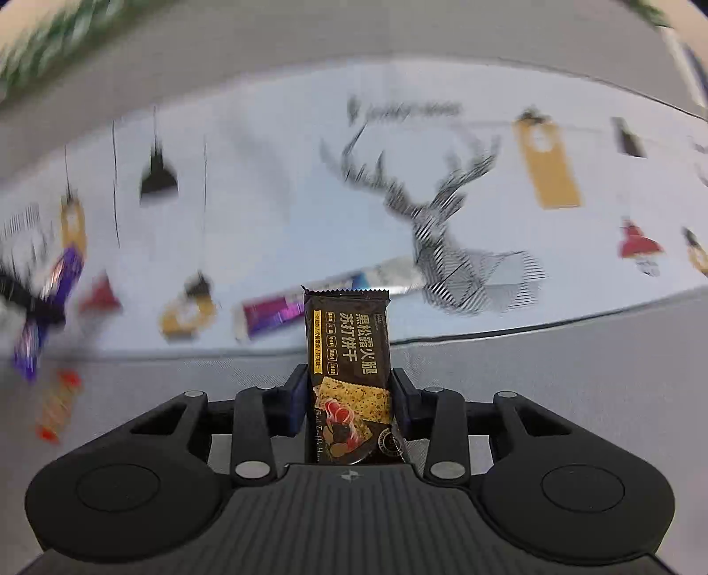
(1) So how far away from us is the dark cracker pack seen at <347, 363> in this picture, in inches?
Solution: 5.4
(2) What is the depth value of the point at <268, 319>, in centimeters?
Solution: 26.3
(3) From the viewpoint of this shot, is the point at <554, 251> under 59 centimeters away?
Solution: yes
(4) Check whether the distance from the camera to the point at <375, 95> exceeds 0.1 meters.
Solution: yes
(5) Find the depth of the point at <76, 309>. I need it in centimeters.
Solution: 28.6
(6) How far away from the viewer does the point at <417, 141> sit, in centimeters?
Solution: 30.9
